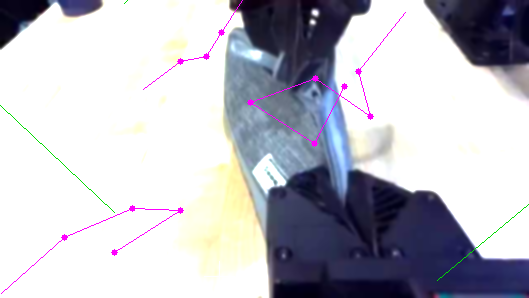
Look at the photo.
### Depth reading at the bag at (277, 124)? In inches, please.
9 inches.

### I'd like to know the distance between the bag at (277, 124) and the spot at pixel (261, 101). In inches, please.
1 inch.

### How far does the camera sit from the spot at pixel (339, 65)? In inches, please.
16 inches.

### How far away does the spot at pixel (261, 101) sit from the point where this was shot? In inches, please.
9 inches.

